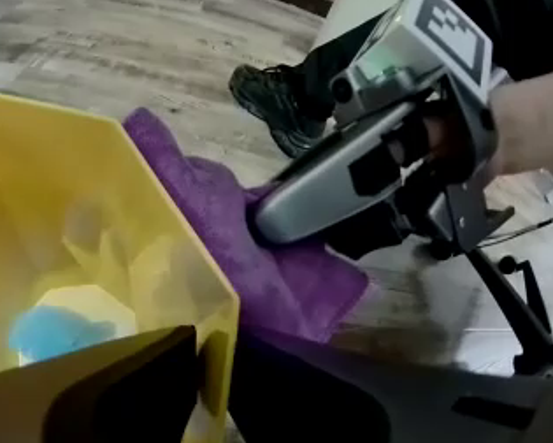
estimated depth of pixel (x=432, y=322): 0.554 metres
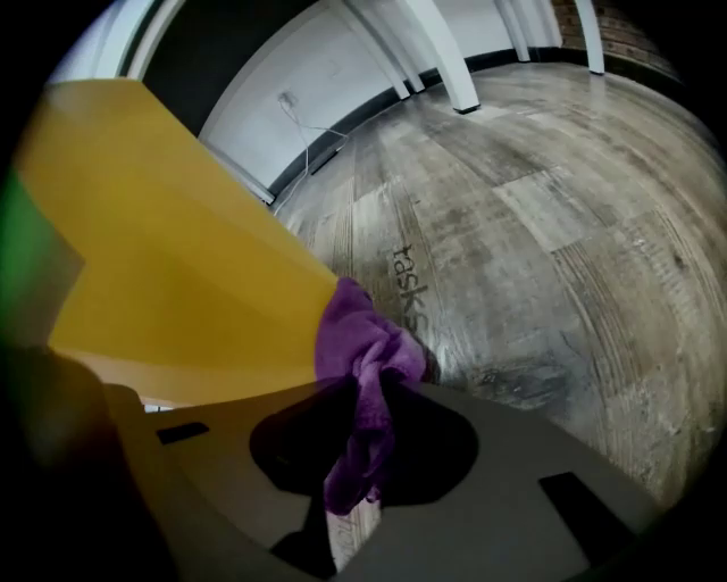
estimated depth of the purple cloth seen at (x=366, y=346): 0.113 metres
